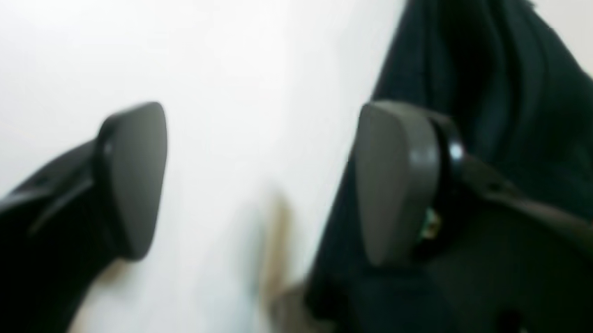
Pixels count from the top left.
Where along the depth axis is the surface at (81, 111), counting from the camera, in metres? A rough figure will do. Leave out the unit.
0.12

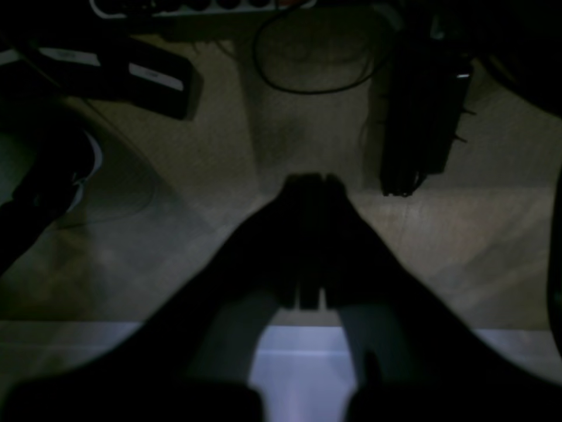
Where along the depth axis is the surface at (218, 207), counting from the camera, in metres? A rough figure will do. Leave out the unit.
0.82

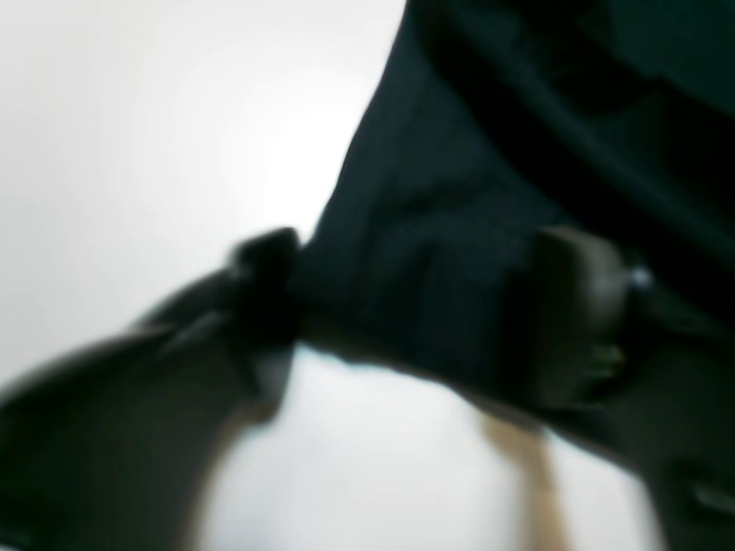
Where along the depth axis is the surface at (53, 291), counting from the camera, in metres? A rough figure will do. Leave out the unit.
0.11

